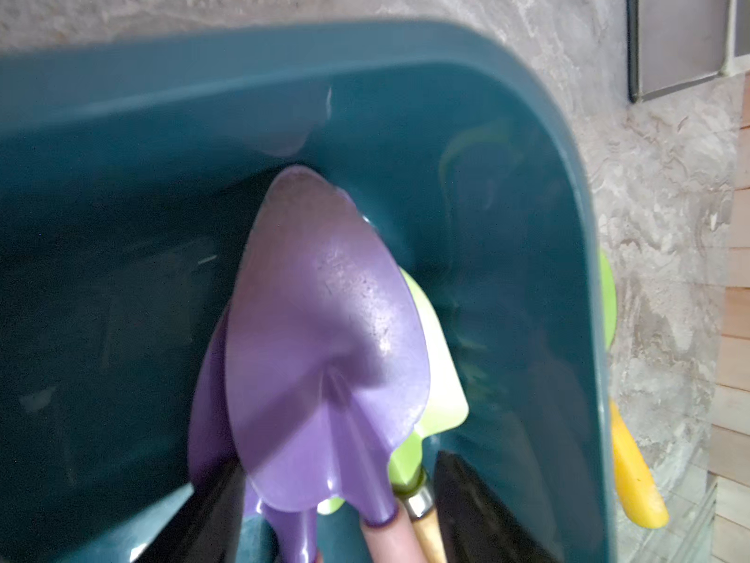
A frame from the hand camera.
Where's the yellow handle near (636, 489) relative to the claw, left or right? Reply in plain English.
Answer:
Hmm, right.
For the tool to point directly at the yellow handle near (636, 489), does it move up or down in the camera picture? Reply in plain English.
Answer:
The gripper should go down.
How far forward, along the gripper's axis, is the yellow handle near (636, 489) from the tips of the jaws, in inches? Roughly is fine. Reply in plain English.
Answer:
That'd be 3 inches.
